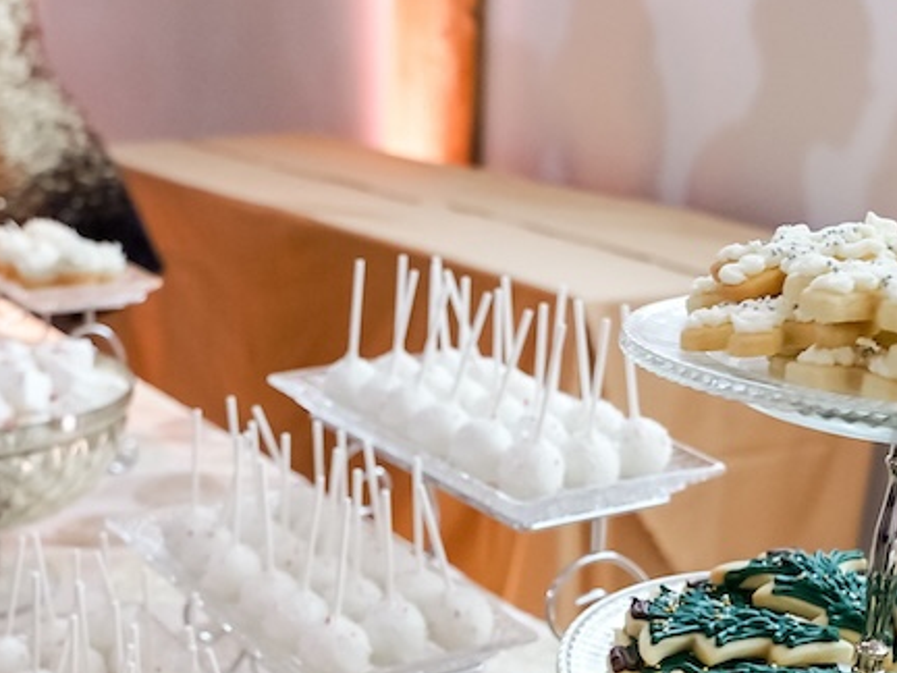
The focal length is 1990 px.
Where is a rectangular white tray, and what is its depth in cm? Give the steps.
Pixel: (484, 493)
Opposite edges: (268, 385), (717, 476)
Span in the image = √((717 − 268)² + (476 − 385)²) = 458 px
True span ≈ 29.1 cm
Depth = focal length × true span / span in the image = 1990 × 29.1 / 458 = 126.4 cm
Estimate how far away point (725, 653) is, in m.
0.900
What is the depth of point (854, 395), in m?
0.841
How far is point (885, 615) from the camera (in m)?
0.917
